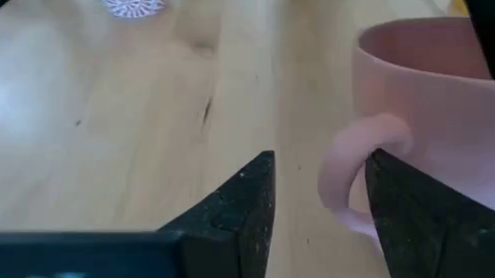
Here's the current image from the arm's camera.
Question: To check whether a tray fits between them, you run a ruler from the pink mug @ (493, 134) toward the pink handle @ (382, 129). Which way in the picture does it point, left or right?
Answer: left

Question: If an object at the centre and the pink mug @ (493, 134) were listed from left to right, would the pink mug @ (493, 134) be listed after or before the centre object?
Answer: after

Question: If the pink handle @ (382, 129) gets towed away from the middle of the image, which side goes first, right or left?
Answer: right

